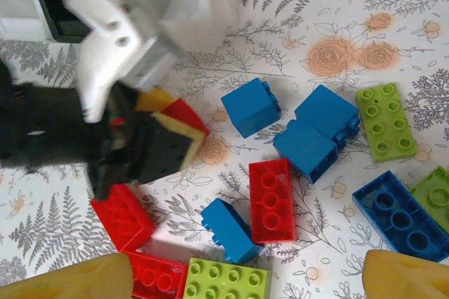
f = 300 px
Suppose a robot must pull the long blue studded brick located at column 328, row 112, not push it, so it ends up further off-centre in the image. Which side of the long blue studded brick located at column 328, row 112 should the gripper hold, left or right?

right

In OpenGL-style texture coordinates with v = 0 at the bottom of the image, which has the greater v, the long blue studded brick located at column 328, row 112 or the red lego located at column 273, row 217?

the long blue studded brick

